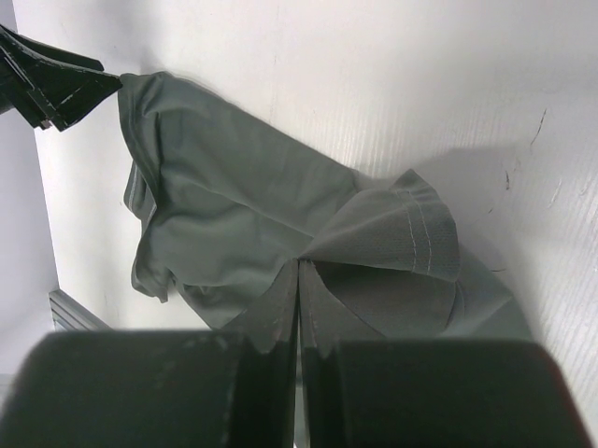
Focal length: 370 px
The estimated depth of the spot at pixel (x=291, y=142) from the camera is 35.2cm.
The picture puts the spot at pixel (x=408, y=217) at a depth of 18.7cm.
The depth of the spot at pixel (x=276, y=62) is 34.1cm.
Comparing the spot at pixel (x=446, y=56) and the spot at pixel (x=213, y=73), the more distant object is the spot at pixel (x=213, y=73).
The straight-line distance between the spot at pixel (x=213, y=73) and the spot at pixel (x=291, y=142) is 12.6cm.
